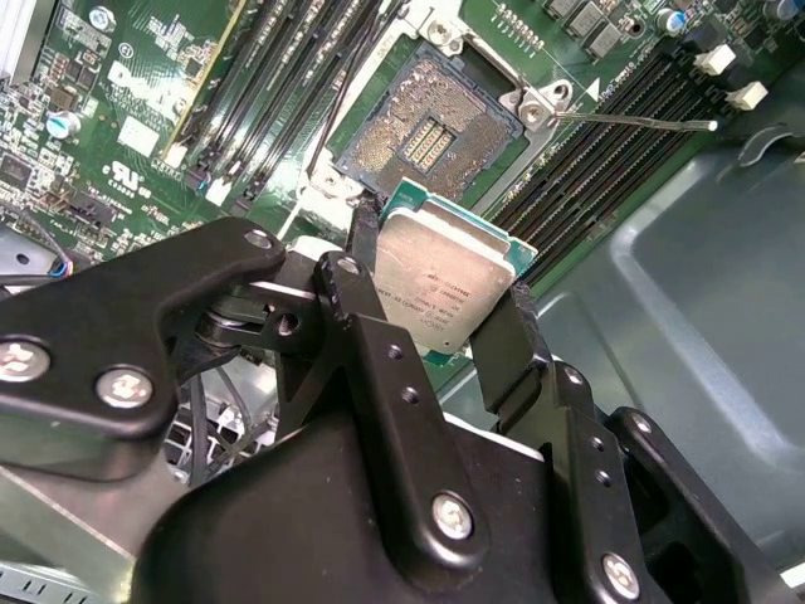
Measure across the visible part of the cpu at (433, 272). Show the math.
True size: about 4.1 cm
Endpoints: (378, 238), (491, 309)
Size in pixels = sqrt((491 - 378)^2 + (309 - 238)^2) = 133 px
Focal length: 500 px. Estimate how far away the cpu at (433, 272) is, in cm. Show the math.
Depth = focal length * true size / size in pixels = 500 * 4.1 / 133 = 15.4 cm
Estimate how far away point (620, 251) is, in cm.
21.8
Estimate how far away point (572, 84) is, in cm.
18.9
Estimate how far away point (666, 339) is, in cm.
17.3
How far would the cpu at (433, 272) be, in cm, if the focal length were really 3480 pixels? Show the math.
Depth = focal length * true size / size in pixels = 3480 * 4.1 / 133 = 107.3 cm
